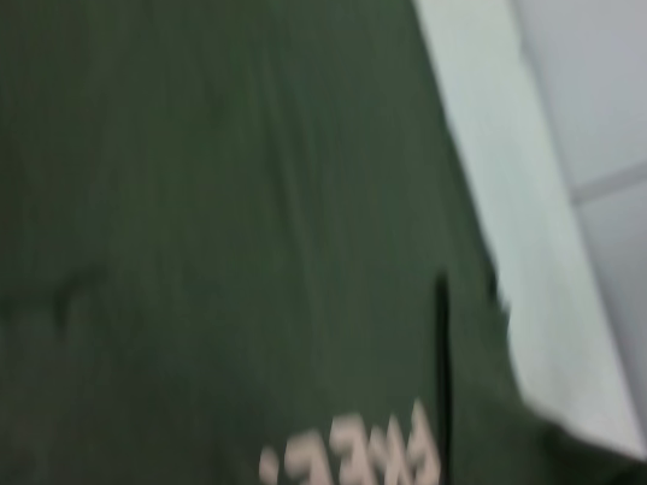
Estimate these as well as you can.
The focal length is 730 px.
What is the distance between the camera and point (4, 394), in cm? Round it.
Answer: It's roughly 25 centimeters from the lens.
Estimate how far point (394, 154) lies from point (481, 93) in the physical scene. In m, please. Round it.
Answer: It comes to 0.25 meters.
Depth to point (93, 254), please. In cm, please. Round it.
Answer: I'd say 30 centimeters.
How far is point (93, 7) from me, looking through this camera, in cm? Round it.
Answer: I'd estimate 35 centimeters.
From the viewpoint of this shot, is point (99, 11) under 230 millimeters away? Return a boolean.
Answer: False
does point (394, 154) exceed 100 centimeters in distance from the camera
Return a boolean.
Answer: False
